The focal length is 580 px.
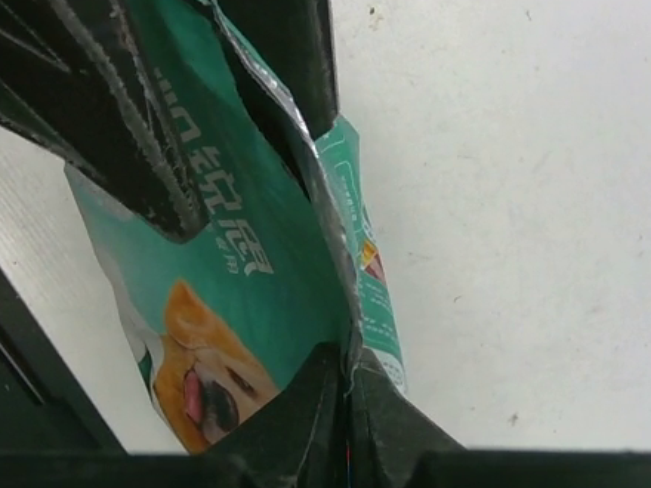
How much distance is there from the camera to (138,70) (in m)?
0.098

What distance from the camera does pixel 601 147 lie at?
57.6cm

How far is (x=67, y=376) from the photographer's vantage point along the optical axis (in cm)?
45.0

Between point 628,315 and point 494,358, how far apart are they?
0.168m

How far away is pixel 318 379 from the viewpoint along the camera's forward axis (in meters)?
0.114

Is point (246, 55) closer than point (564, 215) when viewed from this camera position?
Yes

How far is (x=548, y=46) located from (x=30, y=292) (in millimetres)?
495

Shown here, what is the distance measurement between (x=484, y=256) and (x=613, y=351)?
0.195 m

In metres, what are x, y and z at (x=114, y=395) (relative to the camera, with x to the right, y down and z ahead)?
(-0.166, 0.120, 0.460)

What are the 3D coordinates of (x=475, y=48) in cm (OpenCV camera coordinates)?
(13.5, -17.6, 52.8)

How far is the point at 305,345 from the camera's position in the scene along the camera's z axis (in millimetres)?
152

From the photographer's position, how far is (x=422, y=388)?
1.765ft

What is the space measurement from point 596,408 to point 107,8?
25.22 inches

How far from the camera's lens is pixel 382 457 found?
0.074 metres

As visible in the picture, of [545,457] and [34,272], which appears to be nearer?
[545,457]

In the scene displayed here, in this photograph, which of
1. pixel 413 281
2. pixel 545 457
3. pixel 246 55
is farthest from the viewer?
pixel 413 281

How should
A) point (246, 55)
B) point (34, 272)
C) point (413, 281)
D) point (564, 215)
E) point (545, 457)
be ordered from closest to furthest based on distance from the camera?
point (545, 457) → point (246, 55) → point (34, 272) → point (413, 281) → point (564, 215)

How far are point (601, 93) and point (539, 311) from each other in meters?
0.224

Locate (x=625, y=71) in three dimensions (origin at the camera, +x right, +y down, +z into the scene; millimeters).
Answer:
(300, -173, 577)

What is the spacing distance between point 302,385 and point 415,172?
1.405ft

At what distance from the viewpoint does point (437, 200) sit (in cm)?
52.8

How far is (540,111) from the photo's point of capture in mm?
552
